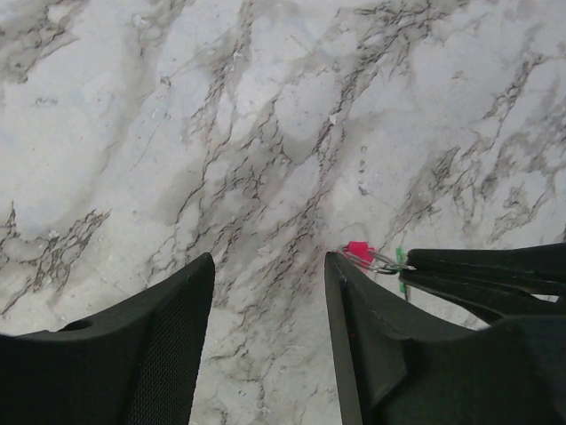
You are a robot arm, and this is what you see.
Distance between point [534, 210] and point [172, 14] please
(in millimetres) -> 385 millimetres.
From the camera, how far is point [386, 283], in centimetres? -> 31 centimetres.
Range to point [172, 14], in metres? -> 0.26 metres.
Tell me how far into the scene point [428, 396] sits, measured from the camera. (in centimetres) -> 5 centimetres.
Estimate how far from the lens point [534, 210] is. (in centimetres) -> 36 centimetres.
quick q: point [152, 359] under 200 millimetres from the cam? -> Yep.
